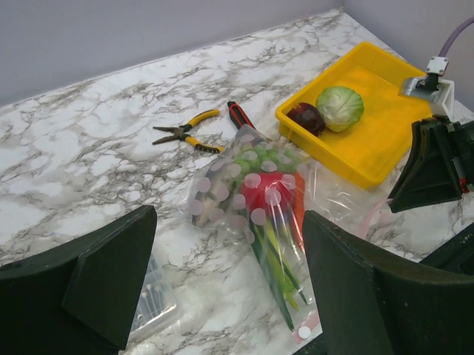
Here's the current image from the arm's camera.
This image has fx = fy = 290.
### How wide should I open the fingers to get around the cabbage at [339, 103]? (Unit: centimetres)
I'd say 8.5 cm.

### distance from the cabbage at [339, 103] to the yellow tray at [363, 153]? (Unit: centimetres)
Around 12.2 cm.

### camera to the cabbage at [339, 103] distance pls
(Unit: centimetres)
Roughly 58.9 cm from the viewpoint.

